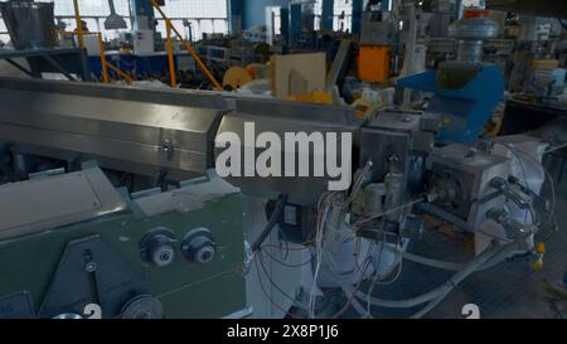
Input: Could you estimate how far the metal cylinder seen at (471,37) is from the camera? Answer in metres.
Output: Around 4.49 m.
